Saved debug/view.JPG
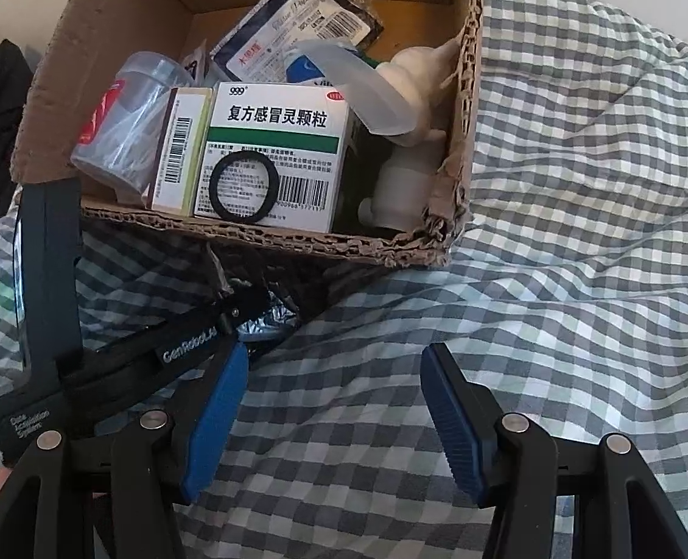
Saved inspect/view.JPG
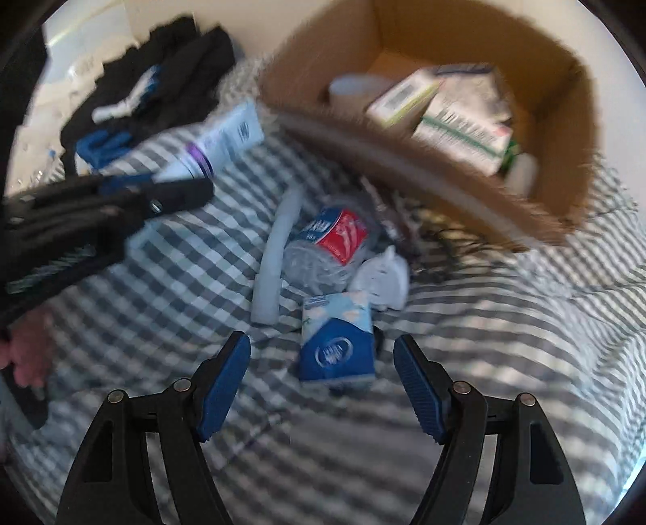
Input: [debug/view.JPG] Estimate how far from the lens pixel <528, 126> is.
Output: It's roughly 24.6cm from the lens.
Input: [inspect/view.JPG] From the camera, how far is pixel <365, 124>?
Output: Approximately 13.8cm.
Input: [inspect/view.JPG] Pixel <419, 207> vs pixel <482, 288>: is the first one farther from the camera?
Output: Yes.
